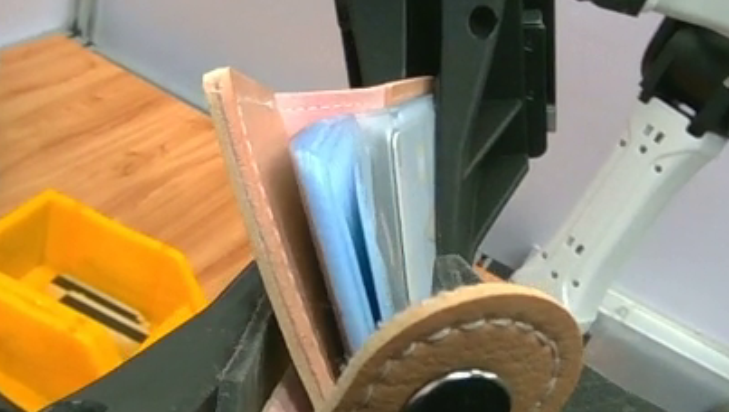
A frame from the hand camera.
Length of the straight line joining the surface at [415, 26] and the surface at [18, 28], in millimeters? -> 971 mm
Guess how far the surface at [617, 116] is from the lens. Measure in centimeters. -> 87.3 cm
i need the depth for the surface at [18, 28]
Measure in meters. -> 1.046 m
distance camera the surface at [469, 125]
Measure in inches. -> 8.5 in
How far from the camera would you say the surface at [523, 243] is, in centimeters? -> 99.3 cm
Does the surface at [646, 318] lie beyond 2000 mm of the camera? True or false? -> false
